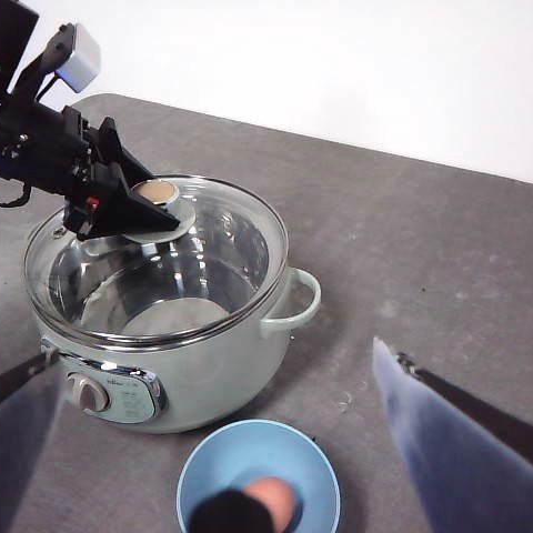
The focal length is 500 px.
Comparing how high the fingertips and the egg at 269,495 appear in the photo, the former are higher.
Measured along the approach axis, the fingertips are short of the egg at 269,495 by 0.178 m.
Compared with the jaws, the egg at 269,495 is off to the right.
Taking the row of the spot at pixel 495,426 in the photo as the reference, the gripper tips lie above it.
